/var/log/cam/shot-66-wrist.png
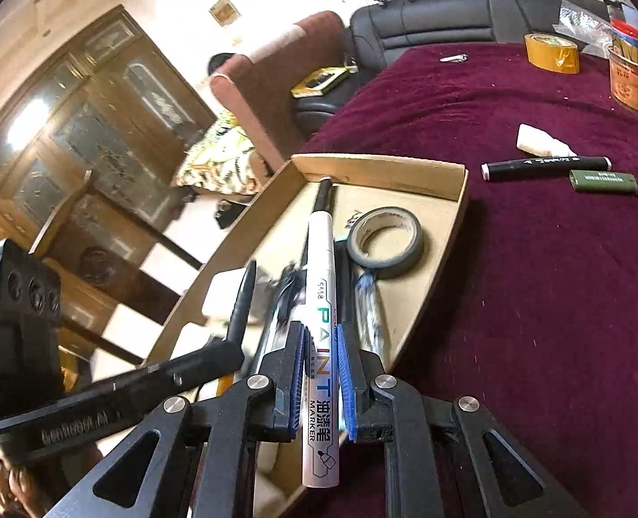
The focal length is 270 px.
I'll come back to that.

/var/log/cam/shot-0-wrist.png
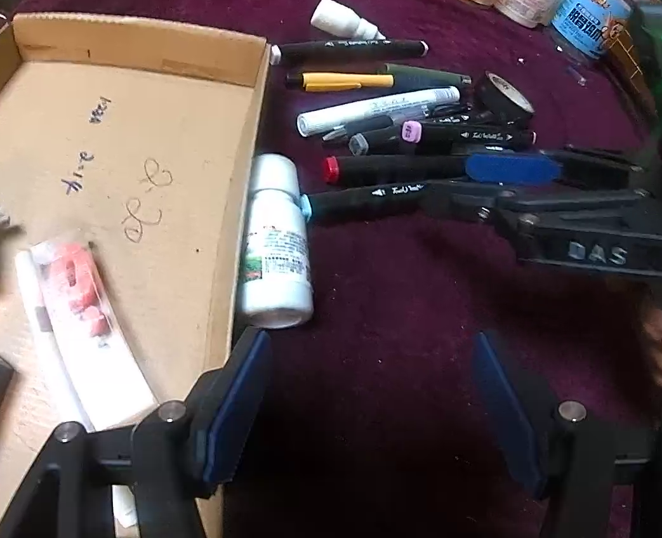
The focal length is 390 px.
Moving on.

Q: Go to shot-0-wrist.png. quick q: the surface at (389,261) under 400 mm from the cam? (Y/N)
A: Y.
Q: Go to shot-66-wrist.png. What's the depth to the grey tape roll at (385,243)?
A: ~212 mm.
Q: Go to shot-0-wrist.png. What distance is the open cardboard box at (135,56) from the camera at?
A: ~209 mm.
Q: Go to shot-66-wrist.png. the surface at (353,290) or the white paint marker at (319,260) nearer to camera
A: The white paint marker at (319,260).
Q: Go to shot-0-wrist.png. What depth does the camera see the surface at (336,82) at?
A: ~251 mm.
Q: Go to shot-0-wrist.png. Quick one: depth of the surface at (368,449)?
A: ~170 mm.
